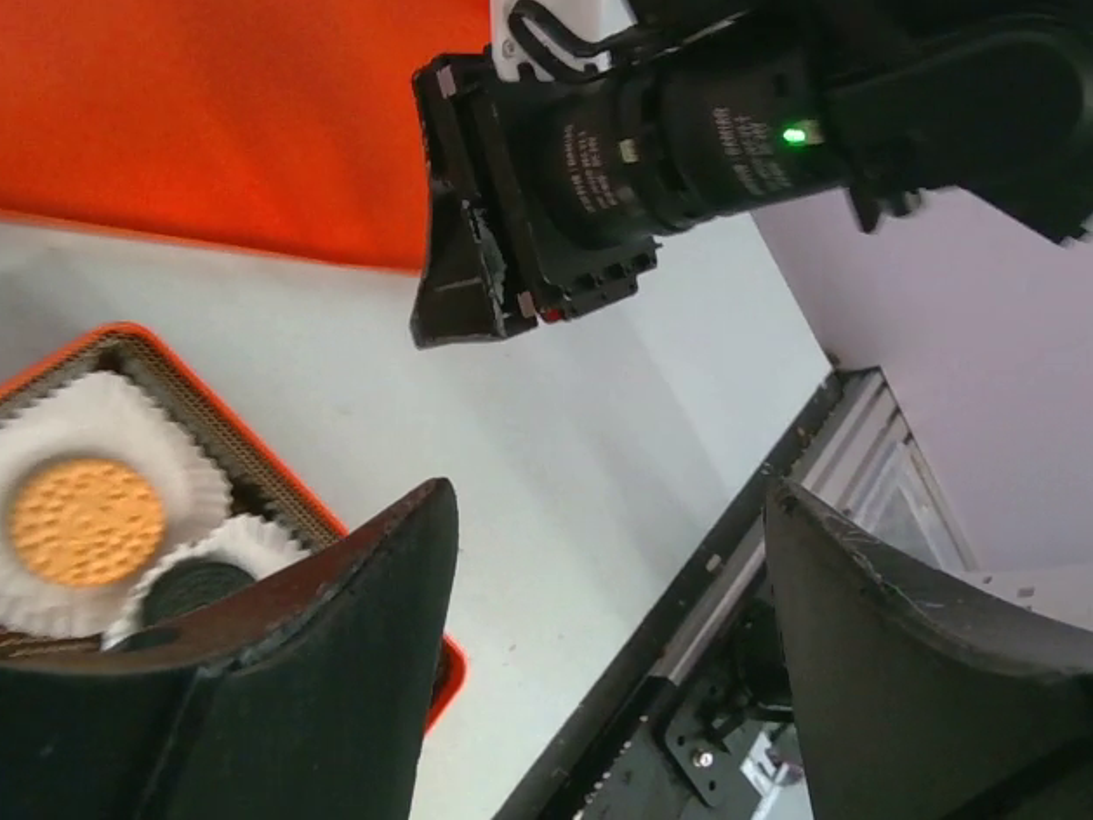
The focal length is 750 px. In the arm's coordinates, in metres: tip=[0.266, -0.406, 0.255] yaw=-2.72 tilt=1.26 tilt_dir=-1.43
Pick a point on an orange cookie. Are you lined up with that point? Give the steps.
Orange cookie: pixel (89, 508)
Where the gripper would land if it went straight down: (257, 561)
Gap right in the picture ≈ -0.066 m
Gap up in the picture ≈ 0.016 m
Picture right, in the arm's axes = (cos(yaw), sin(yaw)) = (cos(-2.72), sin(-2.72)) = (-0.912, -0.409)
Picture up, in the arm's axes = (-sin(yaw), cos(yaw)) = (0.409, -0.912)
Move = gap right × picture right + gap up × picture up = -0.066 × (-0.912, -0.409) + 0.016 × (0.409, -0.912) = (0.067, 0.012) m
New position = tip + move = (0.266, -0.406) + (0.067, 0.012) = (0.333, -0.394) m
Distance to move = √(0.067² + 0.012²) = 0.068 m
Lined up (within 0.02 m)? 0.068 ≥ 0.02, so no
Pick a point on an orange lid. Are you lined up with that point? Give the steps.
Orange lid: pixel (171, 112)
Where the gripper would land if it went straight down: (257, 561)
Gap right in the picture ≈ -0.064 m
Gap up in the picture ≈ 0.195 m
Picture right, in the arm's axes = (cos(yaw), sin(yaw)) = (cos(-2.72), sin(-2.72)) = (-0.912, -0.409)
Picture up, in the arm's axes = (-sin(yaw), cos(yaw)) = (0.409, -0.912)
Move = gap right × picture right + gap up × picture up = -0.064 × (-0.912, -0.409) + 0.195 × (0.409, -0.912) = (0.138, -0.152) m
New position = tip + move = (0.266, -0.406) + (0.138, -0.152) = (0.404, -0.558) m
Distance to move = √(0.138² + (-0.152)²) = 0.205 m
Lined up (within 0.02 m)? 0.205 ≥ 0.02, so no
